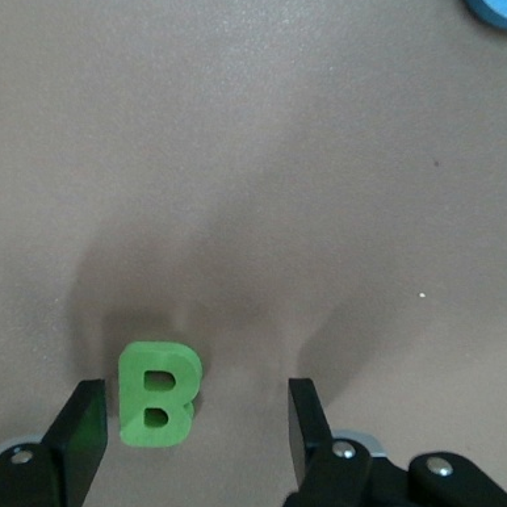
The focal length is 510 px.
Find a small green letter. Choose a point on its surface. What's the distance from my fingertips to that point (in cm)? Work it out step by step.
Where the fingertips would meet: at (195, 401), depth ≈ 16.4 cm
Small green letter: at (160, 372), depth ≈ 15.1 cm
Forward = object depth − fingertip depth = 15.1 − 16.4 = -1.3 cm
Right of the fingertips ≈ -0.9 cm
Down from the fingertips ≈ -1.3 cm
Distance = √(forward² + right² + down²) = √((-1.3)² + (-0.9)² + (-1.3)²) = 2.0 cm
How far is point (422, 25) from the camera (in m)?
0.148
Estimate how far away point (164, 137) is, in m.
0.152
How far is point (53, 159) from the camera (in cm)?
15.3
